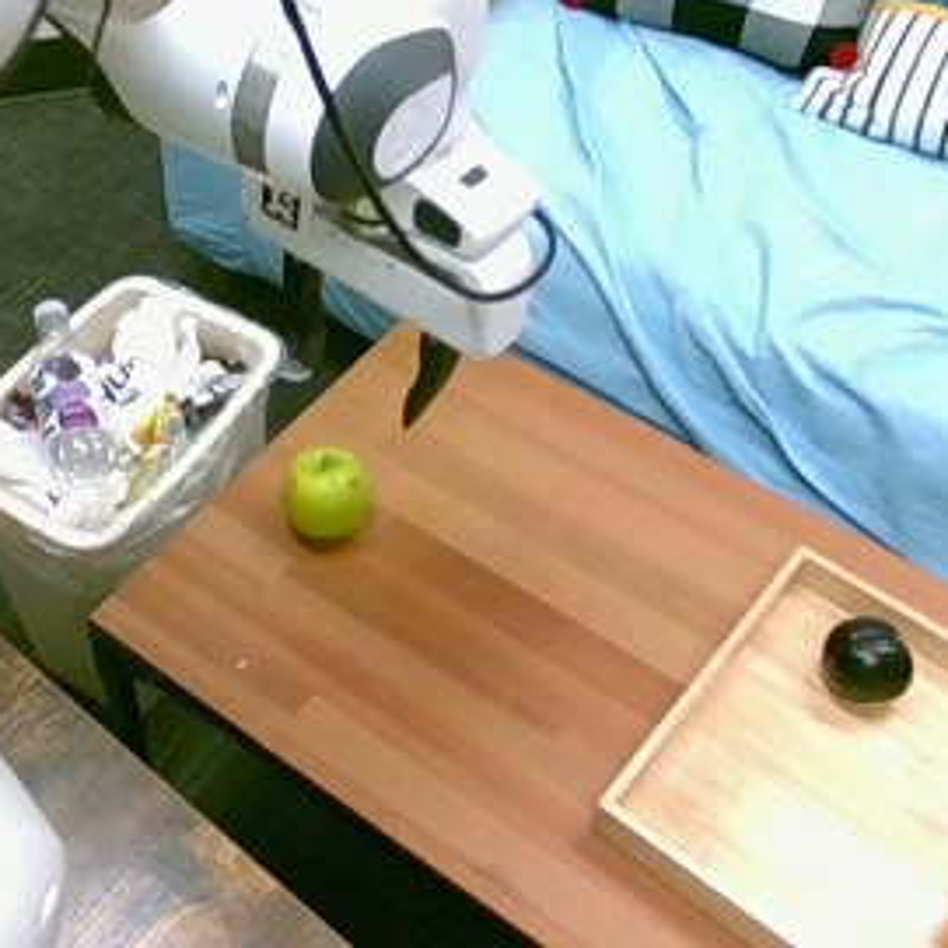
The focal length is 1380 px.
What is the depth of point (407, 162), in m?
0.693
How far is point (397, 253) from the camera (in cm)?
82.2
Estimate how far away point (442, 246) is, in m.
0.779
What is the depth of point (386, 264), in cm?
83.3
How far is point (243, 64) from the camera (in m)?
0.661
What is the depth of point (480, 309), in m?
0.792
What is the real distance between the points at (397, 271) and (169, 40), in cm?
21.9
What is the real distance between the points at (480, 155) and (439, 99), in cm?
10.1
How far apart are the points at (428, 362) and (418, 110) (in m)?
0.223
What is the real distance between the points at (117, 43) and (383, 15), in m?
0.130
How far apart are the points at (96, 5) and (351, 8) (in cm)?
21.6
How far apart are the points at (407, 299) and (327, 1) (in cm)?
22.4
